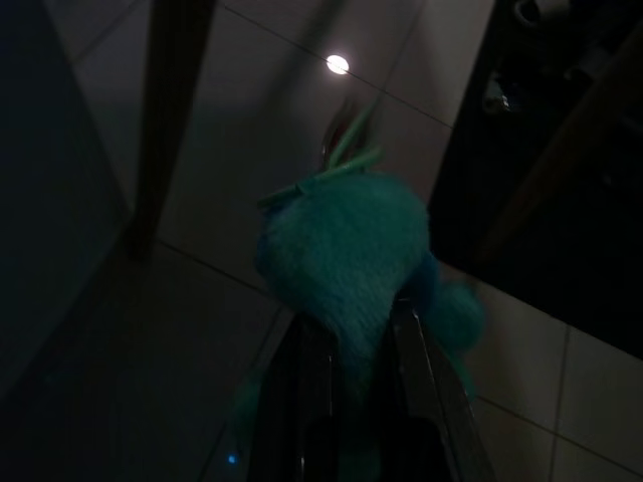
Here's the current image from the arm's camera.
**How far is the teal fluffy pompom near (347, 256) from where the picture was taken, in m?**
Estimated at 0.086 m.

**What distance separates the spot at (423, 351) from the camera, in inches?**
Looks like 3.1 in.

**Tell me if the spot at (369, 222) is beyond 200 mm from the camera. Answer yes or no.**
no

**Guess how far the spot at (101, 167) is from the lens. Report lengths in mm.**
It's 515 mm away.

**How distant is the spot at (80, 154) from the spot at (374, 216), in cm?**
roughly 47.2 cm

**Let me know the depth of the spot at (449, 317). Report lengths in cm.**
It's roughly 9.7 cm from the lens.

